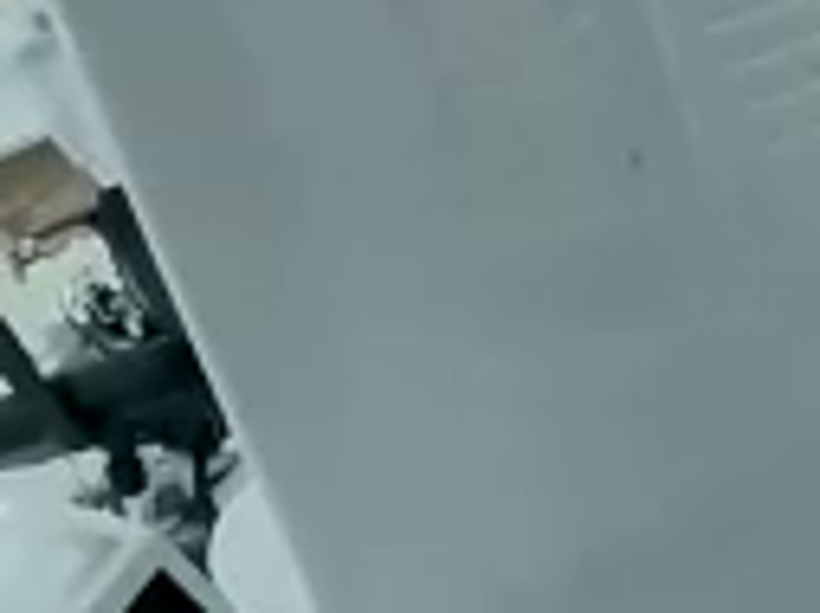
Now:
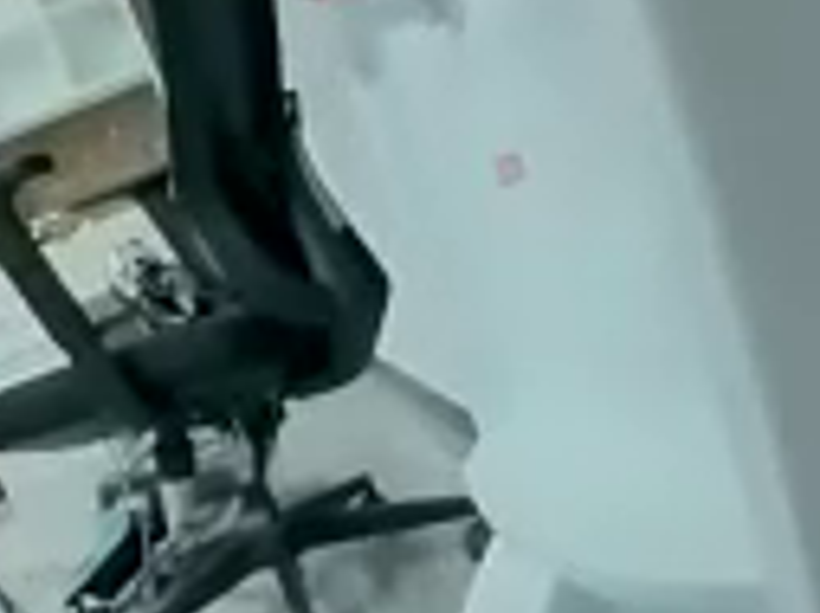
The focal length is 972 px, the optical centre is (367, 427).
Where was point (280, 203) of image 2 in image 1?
hidden
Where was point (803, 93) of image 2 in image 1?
[280, 228]
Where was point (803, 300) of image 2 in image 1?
[291, 396]
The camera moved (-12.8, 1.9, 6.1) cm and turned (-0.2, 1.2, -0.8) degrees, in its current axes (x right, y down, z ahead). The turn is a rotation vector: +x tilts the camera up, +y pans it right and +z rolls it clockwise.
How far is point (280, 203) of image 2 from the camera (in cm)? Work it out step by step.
Same point in image 1: hidden, so can't triangulate
Estimated depth ≈ 126.6 cm
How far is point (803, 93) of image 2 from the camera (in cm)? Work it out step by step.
Same point in image 1: (280, 228)
Lens distortion: too large to triangulate
Estimated depth ≈ 20.5 cm
